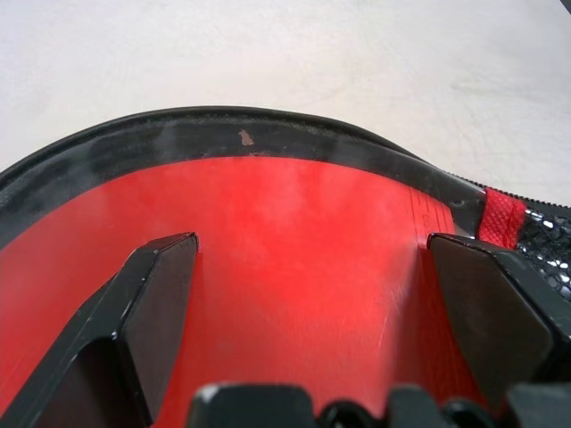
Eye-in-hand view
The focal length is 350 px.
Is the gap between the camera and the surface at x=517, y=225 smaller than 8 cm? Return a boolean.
False
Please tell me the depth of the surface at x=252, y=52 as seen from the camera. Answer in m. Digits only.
0.192
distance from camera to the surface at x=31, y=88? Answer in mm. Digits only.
165
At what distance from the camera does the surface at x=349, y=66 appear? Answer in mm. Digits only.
187
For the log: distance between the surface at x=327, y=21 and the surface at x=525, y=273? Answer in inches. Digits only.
7.7
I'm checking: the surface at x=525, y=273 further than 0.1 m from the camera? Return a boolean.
False
